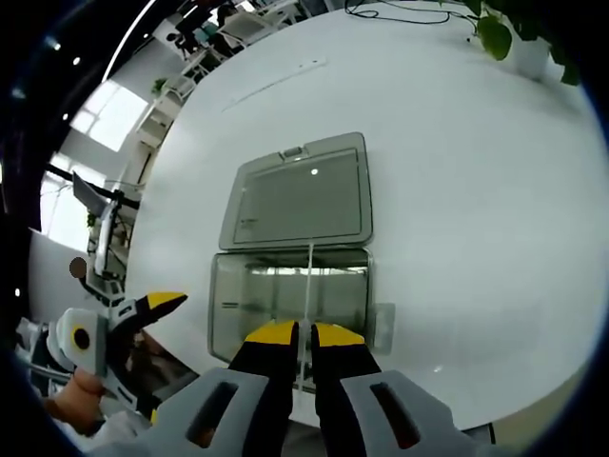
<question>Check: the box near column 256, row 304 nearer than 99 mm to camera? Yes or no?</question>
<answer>No.</answer>
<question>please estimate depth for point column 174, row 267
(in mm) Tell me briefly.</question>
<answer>Point column 174, row 267 sits about 325 mm away.</answer>
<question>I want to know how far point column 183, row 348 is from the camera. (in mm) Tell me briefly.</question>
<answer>It's 264 mm away.</answer>
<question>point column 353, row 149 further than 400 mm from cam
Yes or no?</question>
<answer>No.</answer>
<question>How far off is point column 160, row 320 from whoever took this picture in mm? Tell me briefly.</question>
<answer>Roughly 319 mm from the viewpoint.</answer>
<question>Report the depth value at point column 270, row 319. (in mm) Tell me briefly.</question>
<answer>I'd say 204 mm.</answer>
